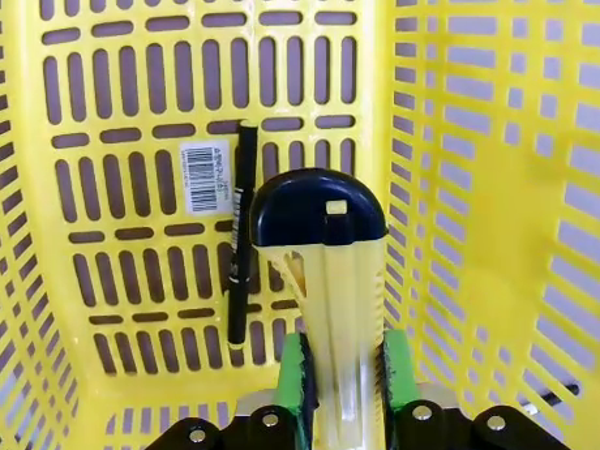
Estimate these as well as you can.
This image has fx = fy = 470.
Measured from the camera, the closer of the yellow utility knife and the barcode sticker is the yellow utility knife.
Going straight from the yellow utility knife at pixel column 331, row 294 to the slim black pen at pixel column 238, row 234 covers thirteen centimetres.
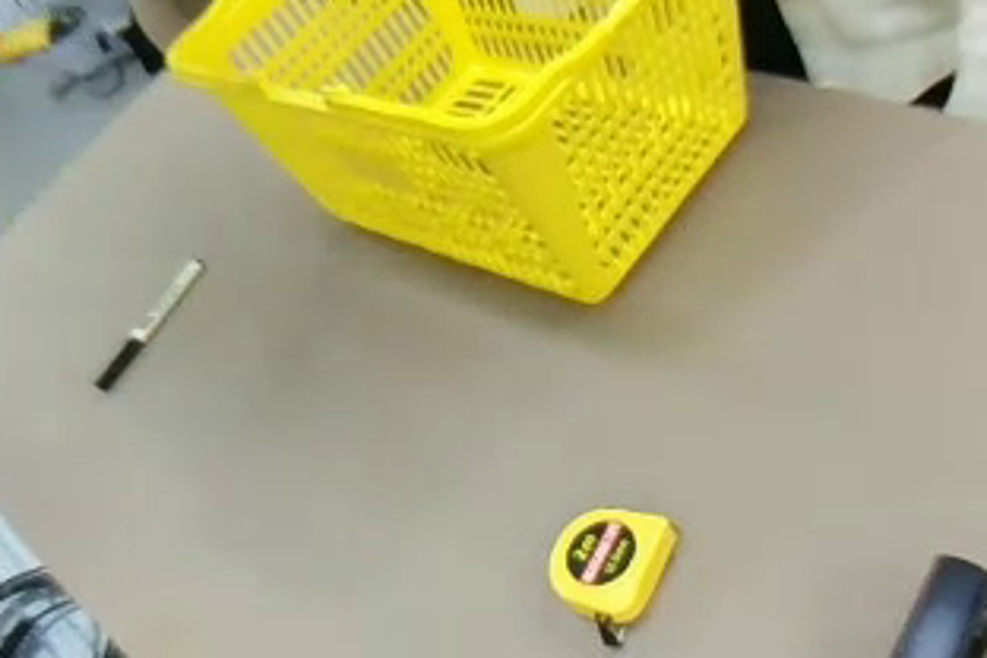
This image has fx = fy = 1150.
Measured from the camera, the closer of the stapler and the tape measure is the stapler.
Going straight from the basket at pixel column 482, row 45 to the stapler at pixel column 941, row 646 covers sixty-two centimetres.
